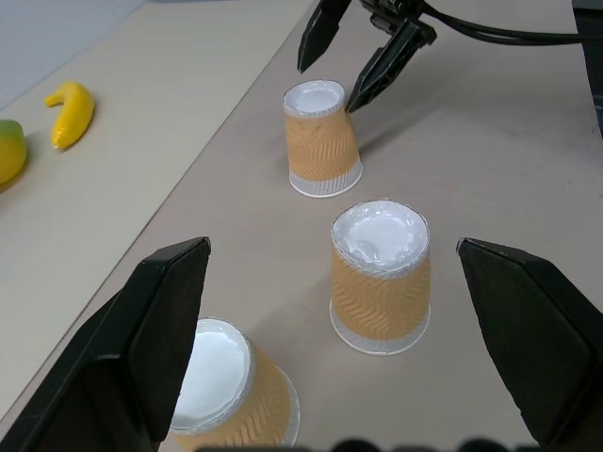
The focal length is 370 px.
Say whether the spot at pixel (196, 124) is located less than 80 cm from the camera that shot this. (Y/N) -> Y
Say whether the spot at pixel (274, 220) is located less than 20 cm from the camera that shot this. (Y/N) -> N
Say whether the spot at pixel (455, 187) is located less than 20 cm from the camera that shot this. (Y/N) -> N
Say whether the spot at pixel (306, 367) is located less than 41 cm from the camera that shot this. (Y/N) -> Y
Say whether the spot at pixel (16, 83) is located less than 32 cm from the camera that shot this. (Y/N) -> N
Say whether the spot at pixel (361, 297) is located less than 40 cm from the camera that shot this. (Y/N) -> Y
